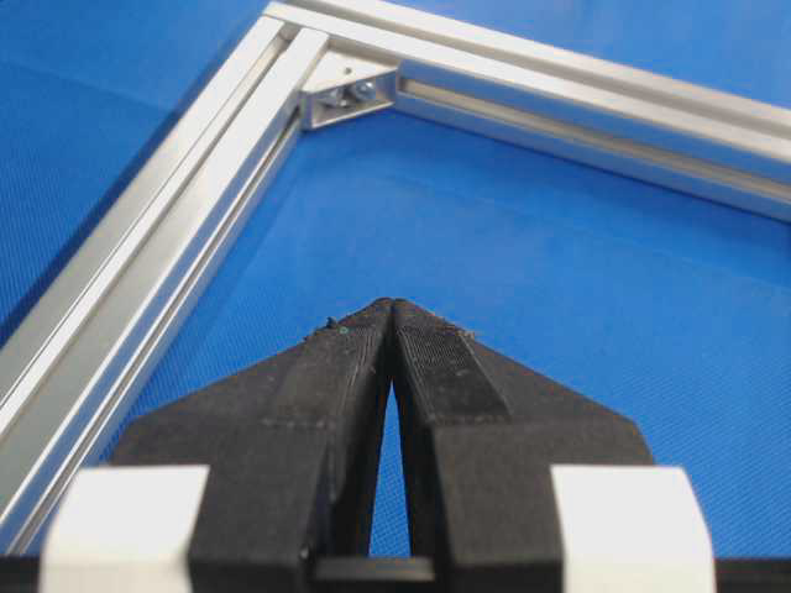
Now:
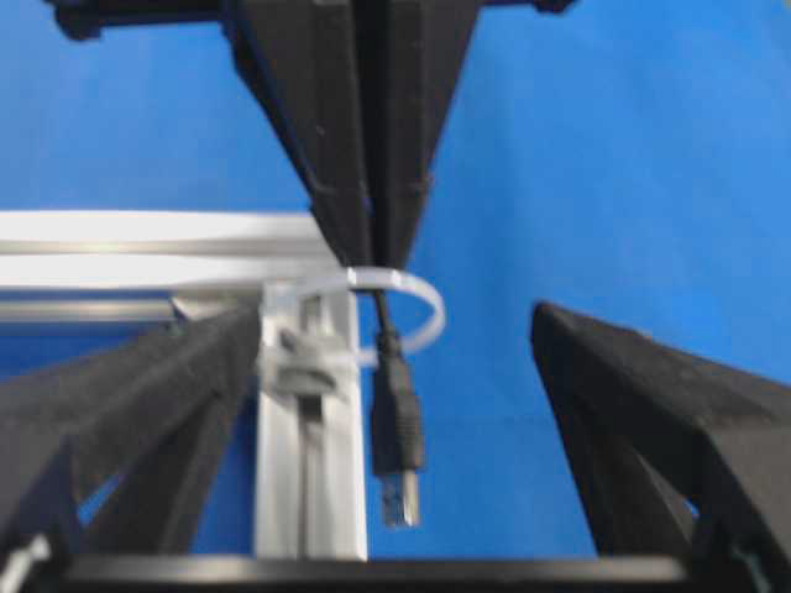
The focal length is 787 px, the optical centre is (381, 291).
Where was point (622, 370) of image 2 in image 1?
on the gripper
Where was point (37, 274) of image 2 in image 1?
[754, 142]
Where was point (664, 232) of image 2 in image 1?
out of view
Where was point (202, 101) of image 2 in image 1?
out of view
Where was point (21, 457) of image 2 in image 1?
on the gripper
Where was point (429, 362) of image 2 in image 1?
out of view
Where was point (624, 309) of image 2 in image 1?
out of view
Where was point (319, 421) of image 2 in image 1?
out of view
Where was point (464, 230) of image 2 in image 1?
out of view
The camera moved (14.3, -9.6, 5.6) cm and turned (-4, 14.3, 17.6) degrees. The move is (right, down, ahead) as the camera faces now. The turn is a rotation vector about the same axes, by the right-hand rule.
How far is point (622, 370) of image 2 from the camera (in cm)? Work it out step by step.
Match in image 1: it moves with the camera, so can't triangulate
Depth ≈ 10.9 cm
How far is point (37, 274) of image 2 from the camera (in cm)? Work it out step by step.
Match in image 1: (754, 142)
Lens distortion: small
Corrected for the turn = (754, 142) rotated by (4, -14.3, -17.6) degrees = (477, 26)
Shift in x = 477 - 37 = 440 px
Pixels from centre = 477 - 381 = 96 px
Depth = (focal length × move right - pixels from centre × move ahead) / shift = (787 × 14.3 - 96 × 5.6) / 440 = (11254.1 - 537.6) / 440 = 10716.5 / 440 = 24.4 cm
